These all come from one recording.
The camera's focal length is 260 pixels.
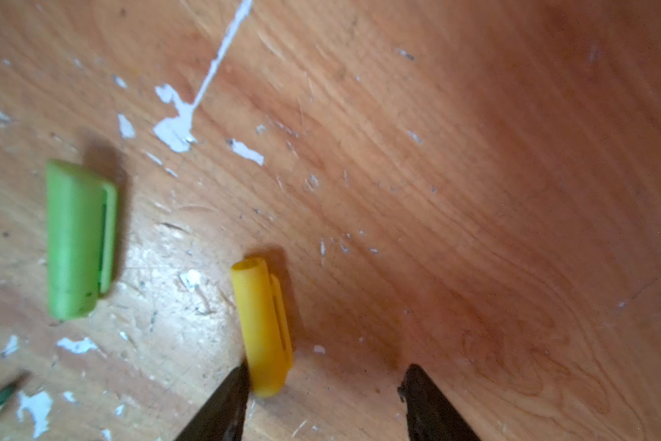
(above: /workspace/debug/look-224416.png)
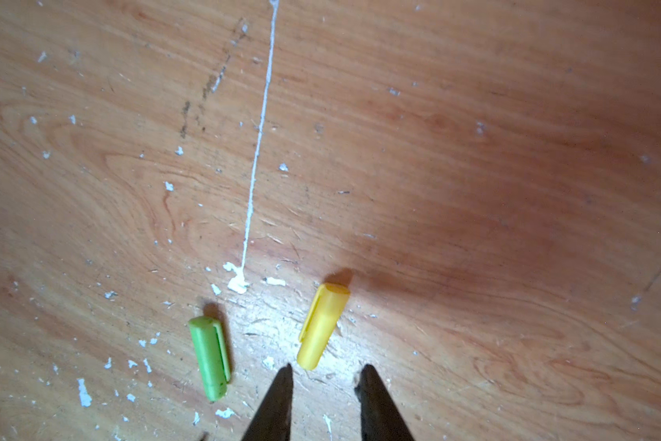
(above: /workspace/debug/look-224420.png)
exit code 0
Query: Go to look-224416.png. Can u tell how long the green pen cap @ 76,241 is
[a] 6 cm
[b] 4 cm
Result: [b]
